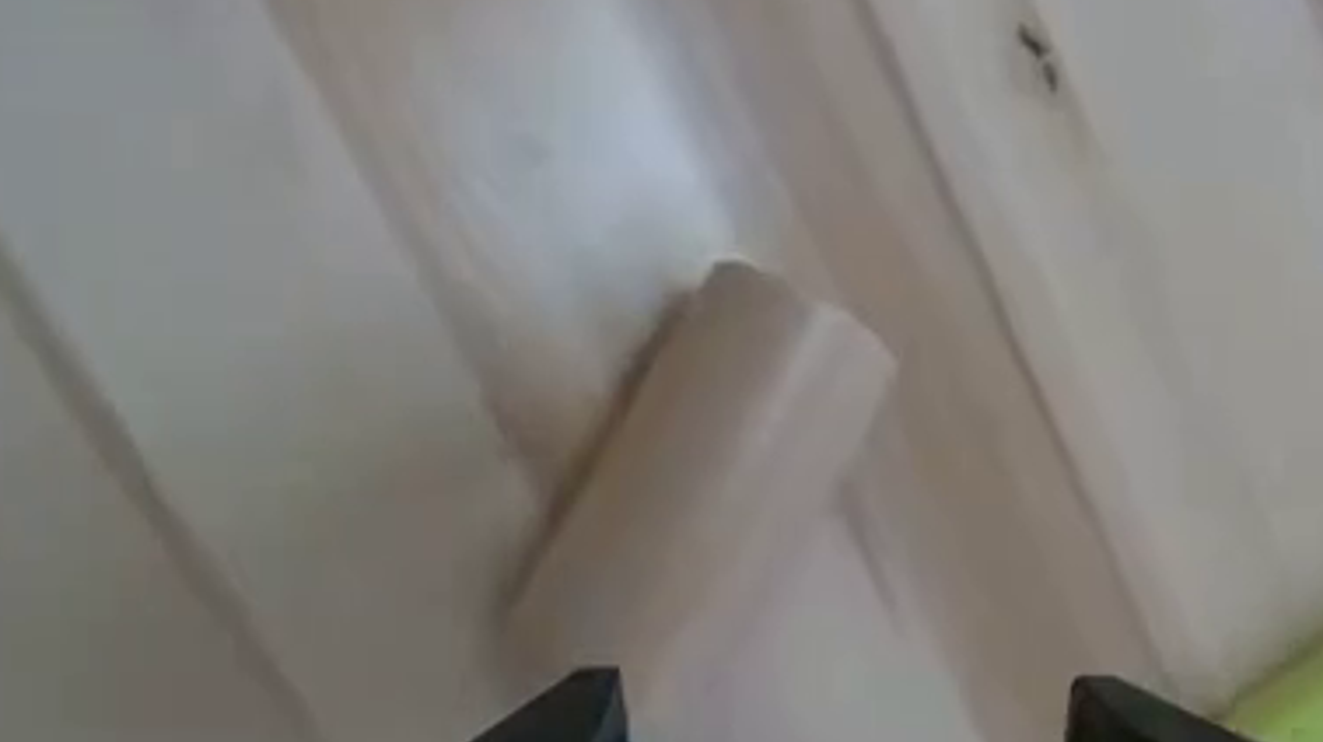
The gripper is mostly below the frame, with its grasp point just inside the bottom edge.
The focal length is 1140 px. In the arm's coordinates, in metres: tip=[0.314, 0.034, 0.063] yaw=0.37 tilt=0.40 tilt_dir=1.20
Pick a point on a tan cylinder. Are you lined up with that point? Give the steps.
Tan cylinder: pixel (701, 474)
Going straight down, the gripper lands at: (728, 625)
Error right in the image ≈ -0.004 m
Error up in the image ≈ 0.022 m
Image right, in the arm's axes = (cos(yaw), sin(yaw)) = (cos(0.37), sin(0.37)) = (0.932, 0.362)
Image up, in the arm's axes = (-sin(yaw), cos(yaw)) = (-0.362, 0.932)
Move = error right * image right + error up * image up = -0.004 * (0.932, 0.362) + 0.022 * (-0.362, 0.932) = (-0.012, 0.019) m
Target = tip + move = (0.314, 0.034) + (-0.012, 0.019) = (0.302, 0.053) m
Length of the move = sqrt((-0.012)^2 + 0.019^2) = 0.022 m
Lined up (within 0.02 m)? 0.022 >= 0.02, so no
